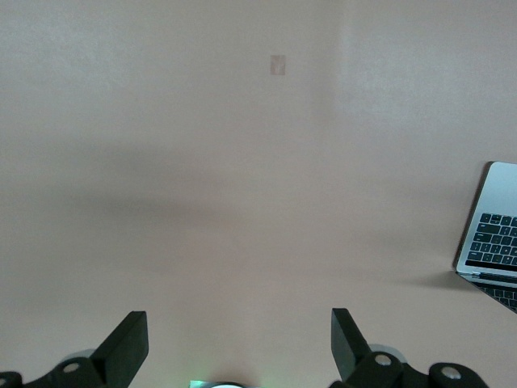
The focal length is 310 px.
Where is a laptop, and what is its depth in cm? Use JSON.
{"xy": [485, 262], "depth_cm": 57.3}
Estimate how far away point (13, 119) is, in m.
0.512
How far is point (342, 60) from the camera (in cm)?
48.6
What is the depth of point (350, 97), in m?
0.501
